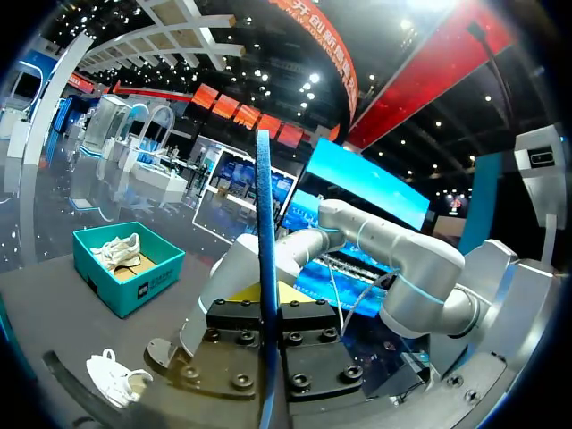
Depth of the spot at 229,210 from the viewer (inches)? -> I'd estimate 216.9 inches.
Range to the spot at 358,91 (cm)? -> I'd say 426.7 centimeters.
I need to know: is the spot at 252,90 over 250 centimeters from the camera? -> Yes
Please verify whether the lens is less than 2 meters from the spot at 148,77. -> No
